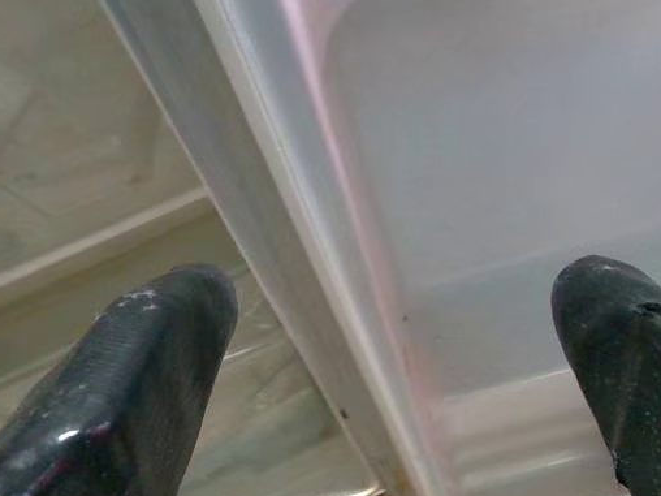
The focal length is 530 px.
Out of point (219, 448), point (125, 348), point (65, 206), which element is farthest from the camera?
point (219, 448)

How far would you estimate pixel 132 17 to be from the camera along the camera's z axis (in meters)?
0.198

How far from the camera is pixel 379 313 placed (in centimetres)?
25.4

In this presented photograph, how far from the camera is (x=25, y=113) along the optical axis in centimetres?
43.7

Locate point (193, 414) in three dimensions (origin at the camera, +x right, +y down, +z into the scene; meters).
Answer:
(-0.021, 0.026, 0.084)

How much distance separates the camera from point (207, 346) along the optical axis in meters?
0.089

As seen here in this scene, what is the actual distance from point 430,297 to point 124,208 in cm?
26.2

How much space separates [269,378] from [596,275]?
1.688 ft

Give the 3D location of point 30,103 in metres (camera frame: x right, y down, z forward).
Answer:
(-0.237, -0.114, 0.437)

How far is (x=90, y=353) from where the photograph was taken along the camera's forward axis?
0.067 metres

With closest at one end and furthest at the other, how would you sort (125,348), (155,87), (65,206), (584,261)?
(125,348)
(584,261)
(155,87)
(65,206)

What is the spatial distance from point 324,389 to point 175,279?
1.054ft

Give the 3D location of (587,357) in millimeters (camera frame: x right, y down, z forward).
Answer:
(44, 19, 87)

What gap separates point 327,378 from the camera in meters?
0.378

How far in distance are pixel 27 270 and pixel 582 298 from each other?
17.03 inches

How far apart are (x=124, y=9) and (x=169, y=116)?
4.6cm

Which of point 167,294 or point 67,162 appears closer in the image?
point 167,294

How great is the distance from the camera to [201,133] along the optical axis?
0.778 ft

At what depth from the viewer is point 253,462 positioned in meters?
0.653

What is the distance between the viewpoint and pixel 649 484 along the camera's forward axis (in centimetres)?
7.1

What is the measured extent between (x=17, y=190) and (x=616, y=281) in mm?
456

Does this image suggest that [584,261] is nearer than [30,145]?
Yes

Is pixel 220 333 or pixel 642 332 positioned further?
pixel 220 333
